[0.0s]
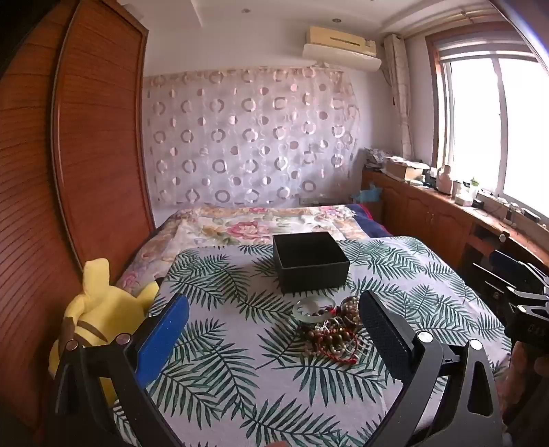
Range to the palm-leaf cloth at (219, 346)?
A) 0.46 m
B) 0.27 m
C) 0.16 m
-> B) 0.27 m
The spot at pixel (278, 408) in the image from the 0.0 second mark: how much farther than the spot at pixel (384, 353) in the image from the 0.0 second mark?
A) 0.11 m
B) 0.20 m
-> A) 0.11 m
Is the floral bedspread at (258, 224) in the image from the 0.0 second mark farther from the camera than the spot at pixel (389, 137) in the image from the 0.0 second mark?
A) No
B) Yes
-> A) No
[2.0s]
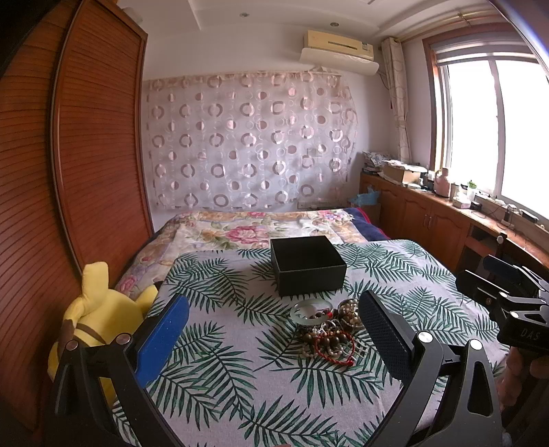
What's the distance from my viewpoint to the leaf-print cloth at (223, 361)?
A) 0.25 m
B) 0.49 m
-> A) 0.25 m
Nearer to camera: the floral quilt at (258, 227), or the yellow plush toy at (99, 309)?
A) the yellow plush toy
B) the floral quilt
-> A) the yellow plush toy
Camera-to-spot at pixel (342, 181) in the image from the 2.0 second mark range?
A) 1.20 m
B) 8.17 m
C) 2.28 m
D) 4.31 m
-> C) 2.28 m
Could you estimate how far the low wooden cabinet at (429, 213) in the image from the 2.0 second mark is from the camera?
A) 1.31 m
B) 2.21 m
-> A) 1.31 m
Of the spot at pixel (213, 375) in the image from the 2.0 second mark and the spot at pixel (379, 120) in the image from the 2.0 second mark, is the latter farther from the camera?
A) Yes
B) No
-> A) Yes
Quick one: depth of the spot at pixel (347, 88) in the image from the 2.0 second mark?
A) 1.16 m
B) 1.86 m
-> B) 1.86 m
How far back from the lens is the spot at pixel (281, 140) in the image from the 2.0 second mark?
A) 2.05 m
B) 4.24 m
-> A) 2.05 m
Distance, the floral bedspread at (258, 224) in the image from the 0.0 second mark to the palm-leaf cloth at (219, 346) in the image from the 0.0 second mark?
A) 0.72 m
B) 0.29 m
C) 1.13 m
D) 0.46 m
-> C) 1.13 m
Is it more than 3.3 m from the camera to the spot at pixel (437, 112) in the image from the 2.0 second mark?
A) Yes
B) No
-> B) No
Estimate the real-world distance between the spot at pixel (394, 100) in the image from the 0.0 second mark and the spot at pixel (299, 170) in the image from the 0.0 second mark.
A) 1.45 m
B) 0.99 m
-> A) 1.45 m
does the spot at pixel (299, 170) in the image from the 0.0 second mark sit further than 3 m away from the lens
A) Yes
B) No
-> B) No
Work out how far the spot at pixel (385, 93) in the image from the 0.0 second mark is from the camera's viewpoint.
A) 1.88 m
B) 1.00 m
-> A) 1.88 m
